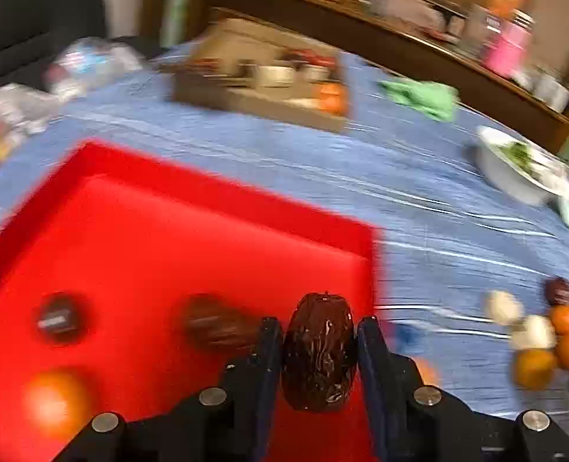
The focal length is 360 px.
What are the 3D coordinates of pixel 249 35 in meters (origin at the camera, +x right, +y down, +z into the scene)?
(-0.069, -0.344, 0.566)

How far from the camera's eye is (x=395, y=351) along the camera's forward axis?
0.214m

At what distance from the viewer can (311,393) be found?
4.03 inches

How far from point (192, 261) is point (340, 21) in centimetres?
83.5

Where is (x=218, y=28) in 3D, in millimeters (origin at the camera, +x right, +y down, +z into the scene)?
(-111, -320, 500)

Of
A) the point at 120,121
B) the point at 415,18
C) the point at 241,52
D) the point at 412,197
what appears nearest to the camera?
the point at 120,121

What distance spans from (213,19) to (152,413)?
1.158 m

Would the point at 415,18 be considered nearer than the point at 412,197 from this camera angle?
No

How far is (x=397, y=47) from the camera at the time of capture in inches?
31.05

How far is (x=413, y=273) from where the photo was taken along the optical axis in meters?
0.270

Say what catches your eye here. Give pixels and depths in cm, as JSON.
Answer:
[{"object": "dark wrinkled date", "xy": [319, 352], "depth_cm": 10.3}, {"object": "orange", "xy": [57, 402], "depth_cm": 11.7}]

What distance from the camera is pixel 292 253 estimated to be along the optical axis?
0.254 meters

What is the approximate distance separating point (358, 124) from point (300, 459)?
39.8 cm

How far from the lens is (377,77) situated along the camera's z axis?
0.608 m

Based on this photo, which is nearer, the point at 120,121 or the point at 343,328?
the point at 343,328

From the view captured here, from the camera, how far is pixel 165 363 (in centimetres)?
17.4

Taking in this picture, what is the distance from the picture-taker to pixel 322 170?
34.8cm

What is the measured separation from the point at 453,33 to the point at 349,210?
0.959 meters
